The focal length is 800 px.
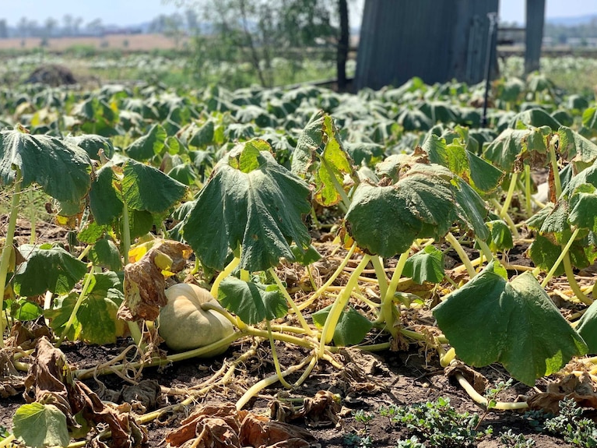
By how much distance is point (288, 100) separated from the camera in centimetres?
821

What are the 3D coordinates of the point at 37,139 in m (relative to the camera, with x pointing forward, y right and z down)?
(2.78, -0.90, -0.29)

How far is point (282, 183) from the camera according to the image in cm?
272

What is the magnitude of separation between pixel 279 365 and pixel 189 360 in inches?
15.8

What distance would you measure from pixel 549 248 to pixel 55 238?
2769mm

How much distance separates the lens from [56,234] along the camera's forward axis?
4.73m

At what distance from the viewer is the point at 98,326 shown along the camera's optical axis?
3.05m

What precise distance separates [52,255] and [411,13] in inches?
430

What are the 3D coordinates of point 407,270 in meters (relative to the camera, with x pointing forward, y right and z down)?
(3.24, 0.44, 0.19)

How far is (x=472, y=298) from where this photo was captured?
8.12 ft

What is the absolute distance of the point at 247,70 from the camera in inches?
611

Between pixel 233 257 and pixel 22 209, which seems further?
pixel 22 209

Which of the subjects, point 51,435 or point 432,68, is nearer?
point 51,435

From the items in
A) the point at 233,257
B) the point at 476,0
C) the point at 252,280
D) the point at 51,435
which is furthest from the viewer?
the point at 476,0

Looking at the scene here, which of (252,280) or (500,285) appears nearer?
(500,285)

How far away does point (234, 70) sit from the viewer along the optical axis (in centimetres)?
1634

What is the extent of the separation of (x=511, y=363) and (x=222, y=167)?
3.72 ft

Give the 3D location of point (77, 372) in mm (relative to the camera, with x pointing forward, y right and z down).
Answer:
(2936, -806, 539)

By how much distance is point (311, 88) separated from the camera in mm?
9507

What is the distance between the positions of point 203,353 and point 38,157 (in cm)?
97

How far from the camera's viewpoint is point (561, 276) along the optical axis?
13.1 ft

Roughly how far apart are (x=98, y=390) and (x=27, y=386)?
37cm

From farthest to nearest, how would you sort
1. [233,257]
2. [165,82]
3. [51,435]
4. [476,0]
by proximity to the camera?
[165,82] > [476,0] > [233,257] > [51,435]
